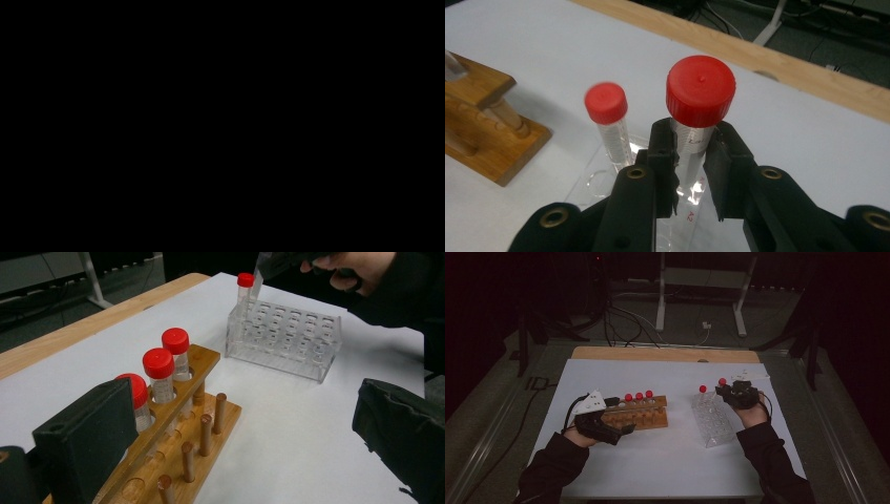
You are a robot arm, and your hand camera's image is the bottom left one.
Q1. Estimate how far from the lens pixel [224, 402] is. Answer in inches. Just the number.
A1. 8.4

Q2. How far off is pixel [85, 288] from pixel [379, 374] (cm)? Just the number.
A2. 220.8

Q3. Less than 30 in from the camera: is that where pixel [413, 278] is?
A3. yep

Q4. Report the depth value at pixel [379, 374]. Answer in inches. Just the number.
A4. 14.2

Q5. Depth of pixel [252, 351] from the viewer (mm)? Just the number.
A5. 347

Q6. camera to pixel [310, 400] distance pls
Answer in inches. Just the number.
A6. 12.3

